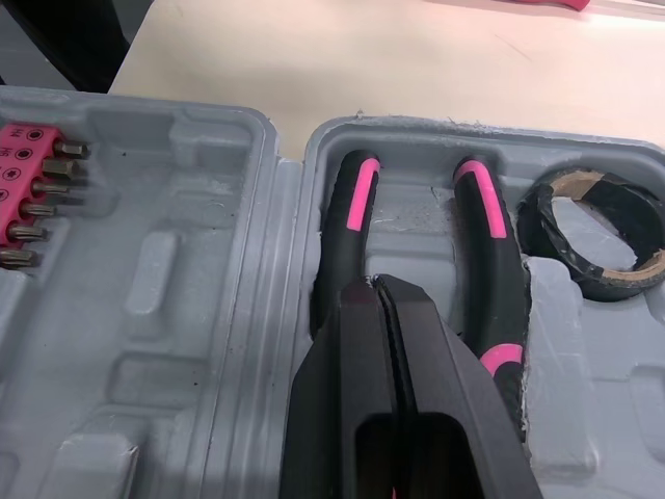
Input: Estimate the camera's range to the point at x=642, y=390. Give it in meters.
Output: Roughly 0.103 m.
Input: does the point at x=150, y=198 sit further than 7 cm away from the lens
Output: Yes.
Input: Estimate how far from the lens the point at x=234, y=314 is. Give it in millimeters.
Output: Roughly 98 mm.
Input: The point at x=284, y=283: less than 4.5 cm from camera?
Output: No.
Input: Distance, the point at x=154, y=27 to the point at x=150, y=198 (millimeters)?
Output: Roughly 97 mm.
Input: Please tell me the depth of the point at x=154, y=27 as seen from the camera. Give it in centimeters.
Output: Roughly 17.5 cm.
